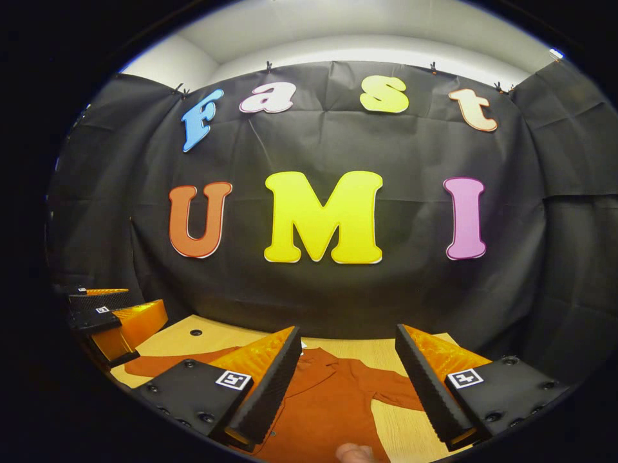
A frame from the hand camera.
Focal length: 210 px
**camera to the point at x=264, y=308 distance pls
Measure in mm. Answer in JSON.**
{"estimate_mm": 674}

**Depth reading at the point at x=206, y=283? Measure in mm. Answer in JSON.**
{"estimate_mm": 683}

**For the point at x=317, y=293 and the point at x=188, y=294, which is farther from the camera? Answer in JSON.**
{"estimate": "point at x=188, y=294"}

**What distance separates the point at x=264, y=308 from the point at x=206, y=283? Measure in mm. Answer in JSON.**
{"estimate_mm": 242}

